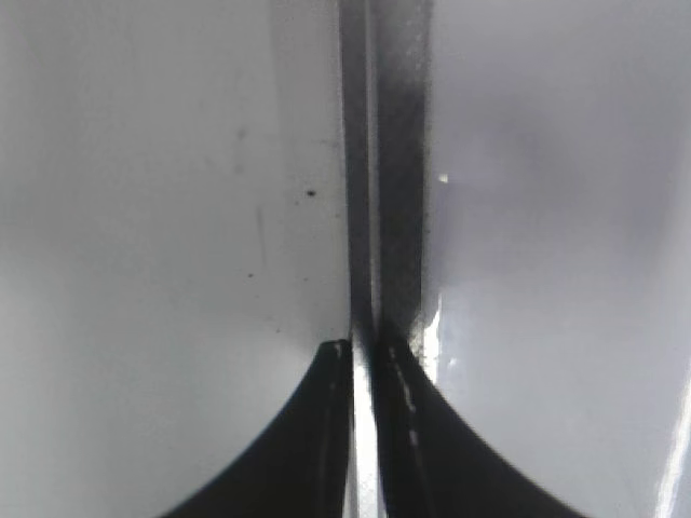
How far into the scene is pixel (341, 286), counting from the camera?
A. 7.2 inches B. 4.6 inches

B

How far into the scene is pixel (452, 343), counting from the camera?
A. 1.1 inches B. 9.6 inches C. 4.7 inches D. 2.3 inches

C

How far into the scene is pixel (330, 138), counting from the camera?
A. 8.4 inches B. 4.1 inches

B

How far into the scene is pixel (52, 261), counting from the camera?
A. 3.0 inches B. 4.5 inches

B

How far into the scene is pixel (342, 458), counting from the camera?
A. 7.7 inches B. 3.8 inches C. 1.9 inches

B

How far into the scene is pixel (30, 226), counting from the camera?
A. 4.4 inches B. 15.0 inches C. 27.7 inches D. 8.1 inches

A

What depth would a depth sensor at the camera report for pixel (567, 48)?
A. 22.1 inches B. 12.3 inches C. 6.9 inches D. 3.8 inches

D

